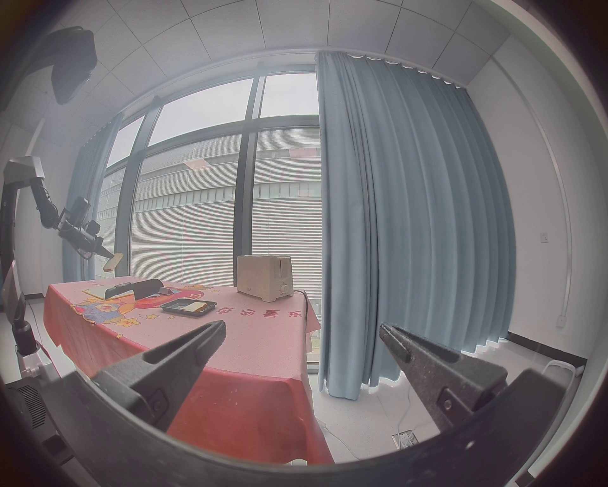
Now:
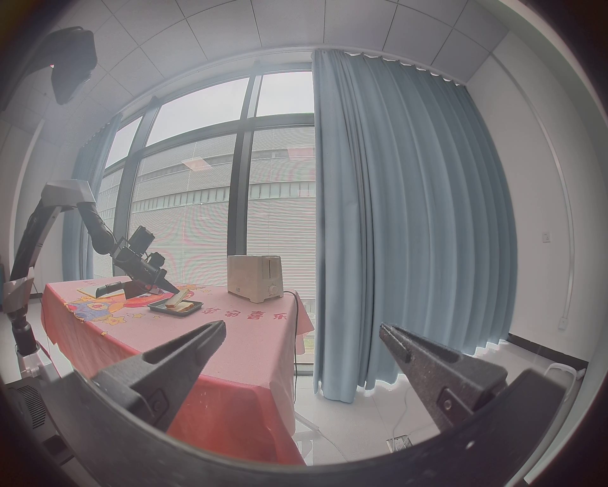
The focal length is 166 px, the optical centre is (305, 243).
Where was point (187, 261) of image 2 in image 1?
[191, 261]
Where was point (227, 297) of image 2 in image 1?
[238, 297]
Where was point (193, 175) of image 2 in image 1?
[193, 175]
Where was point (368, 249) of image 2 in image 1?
[372, 248]
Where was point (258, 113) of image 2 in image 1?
[262, 114]
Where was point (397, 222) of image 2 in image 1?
[400, 223]
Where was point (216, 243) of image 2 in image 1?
[219, 242]
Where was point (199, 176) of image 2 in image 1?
[199, 176]
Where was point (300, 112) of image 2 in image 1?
[303, 114]
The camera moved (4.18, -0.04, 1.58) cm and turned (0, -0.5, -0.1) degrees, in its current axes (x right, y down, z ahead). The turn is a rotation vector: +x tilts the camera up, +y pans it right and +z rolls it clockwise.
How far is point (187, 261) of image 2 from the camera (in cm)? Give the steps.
Same point in image 1: (191, 261)
Lens distortion: too large to triangulate
Estimated depth ≈ 113.8 cm
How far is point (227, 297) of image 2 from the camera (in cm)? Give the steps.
Same point in image 1: (238, 297)
Lens distortion: too large to triangulate
Estimated depth ≈ 57.7 cm
